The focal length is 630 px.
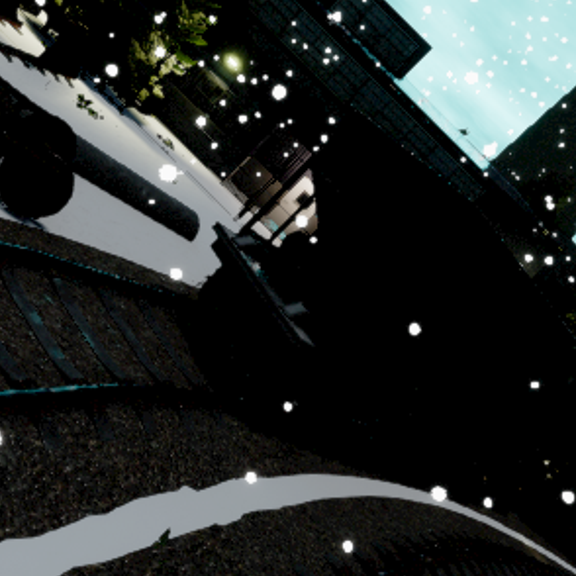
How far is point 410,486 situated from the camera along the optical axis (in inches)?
526

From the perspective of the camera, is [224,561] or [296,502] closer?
[224,561]

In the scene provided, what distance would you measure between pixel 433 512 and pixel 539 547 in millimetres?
7590

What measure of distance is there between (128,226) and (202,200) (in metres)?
7.92

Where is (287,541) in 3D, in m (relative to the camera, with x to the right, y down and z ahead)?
(-0.03, 2.94, 7.51)

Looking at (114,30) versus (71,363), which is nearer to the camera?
(71,363)

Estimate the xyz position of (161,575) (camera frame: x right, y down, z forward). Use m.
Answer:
(-1.09, 2.44, 5.48)

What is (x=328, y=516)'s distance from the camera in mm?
9011

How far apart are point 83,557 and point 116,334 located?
11.3ft

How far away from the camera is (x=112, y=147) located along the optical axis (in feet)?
52.5

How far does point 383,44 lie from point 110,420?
2524 centimetres

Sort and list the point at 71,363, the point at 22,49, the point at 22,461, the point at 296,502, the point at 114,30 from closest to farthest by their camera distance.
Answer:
the point at 22,461 < the point at 71,363 < the point at 296,502 < the point at 22,49 < the point at 114,30

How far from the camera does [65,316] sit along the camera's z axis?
24.1 ft

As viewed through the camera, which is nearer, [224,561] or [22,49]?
[224,561]

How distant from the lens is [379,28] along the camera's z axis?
2749 cm

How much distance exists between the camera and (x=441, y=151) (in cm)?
2562

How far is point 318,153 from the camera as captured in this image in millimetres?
10256

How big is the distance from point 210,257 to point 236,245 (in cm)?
535

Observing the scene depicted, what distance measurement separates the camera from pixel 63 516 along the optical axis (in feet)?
16.8

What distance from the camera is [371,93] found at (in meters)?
25.2

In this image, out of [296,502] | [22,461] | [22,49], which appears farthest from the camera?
[22,49]

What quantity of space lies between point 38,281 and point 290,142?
21335 millimetres

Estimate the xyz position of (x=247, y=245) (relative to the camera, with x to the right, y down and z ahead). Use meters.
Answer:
(-0.65, -0.70, 9.93)
